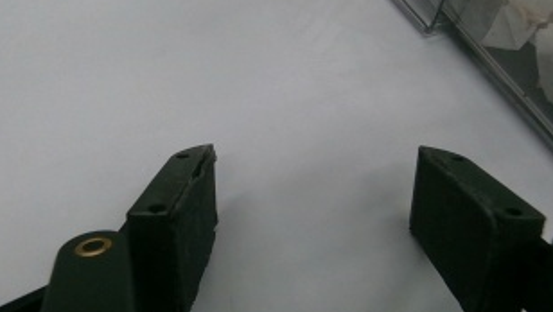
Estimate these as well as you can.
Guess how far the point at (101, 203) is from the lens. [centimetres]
11.5
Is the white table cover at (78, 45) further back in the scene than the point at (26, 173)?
yes
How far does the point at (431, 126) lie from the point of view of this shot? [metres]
0.127
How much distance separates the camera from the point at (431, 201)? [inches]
3.4
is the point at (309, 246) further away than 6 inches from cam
no
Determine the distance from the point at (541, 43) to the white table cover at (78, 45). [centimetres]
15.6
